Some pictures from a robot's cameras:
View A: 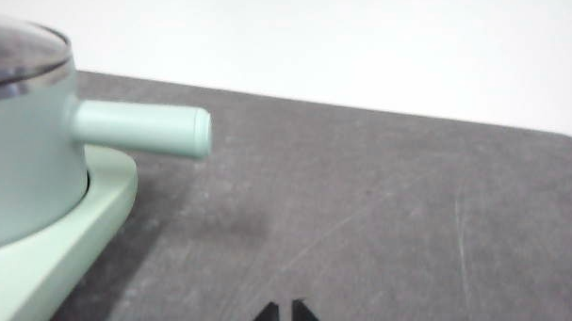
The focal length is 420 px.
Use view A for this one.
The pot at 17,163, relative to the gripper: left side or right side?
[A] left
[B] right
A
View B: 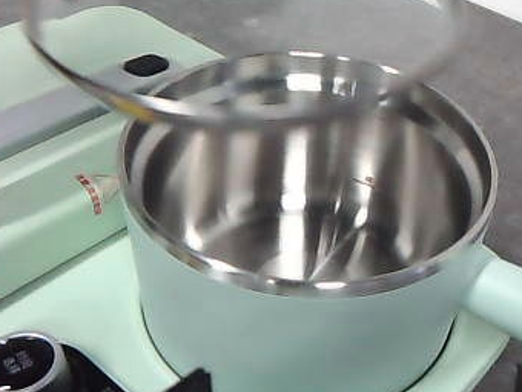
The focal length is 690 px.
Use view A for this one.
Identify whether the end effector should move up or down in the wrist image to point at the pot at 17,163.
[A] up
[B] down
A
